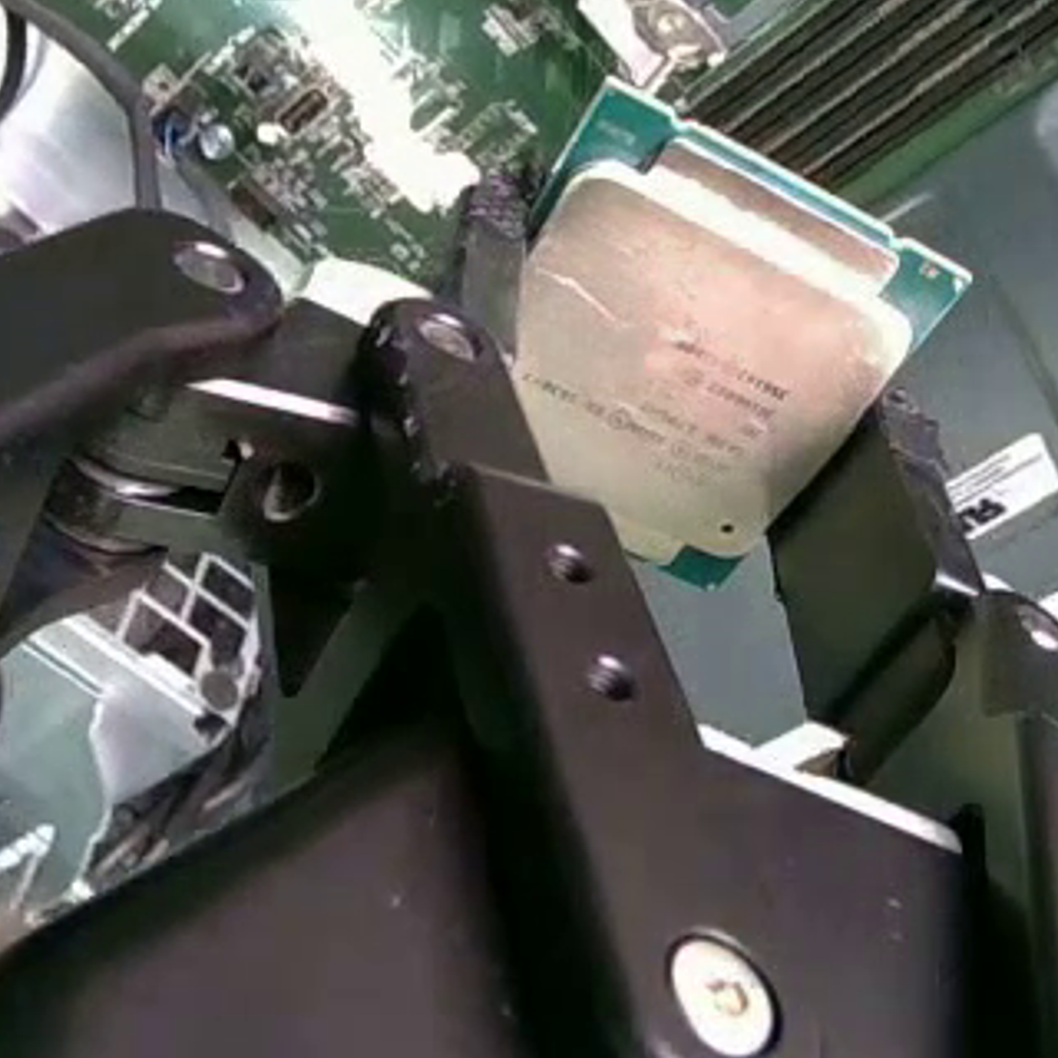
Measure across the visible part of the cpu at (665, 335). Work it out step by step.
Real span ≈ 4.3 cm
Edge pixels: (525, 257), (845, 436)
Span in pixels = √((845 − 525)² + (436 − 257)²) = 367 px
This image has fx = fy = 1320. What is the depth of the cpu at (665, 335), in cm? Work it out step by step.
Distance = focal length × real span / span in pixels = 1320 × 4.3 / 367 = 15.5 cm
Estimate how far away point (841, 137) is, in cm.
30.1
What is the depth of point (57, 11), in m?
0.289
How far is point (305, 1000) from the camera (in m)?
0.061
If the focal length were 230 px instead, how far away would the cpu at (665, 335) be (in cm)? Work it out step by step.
Distance = focal length × real span / span in pixels = 230 × 4.3 / 367 = 2.7 cm
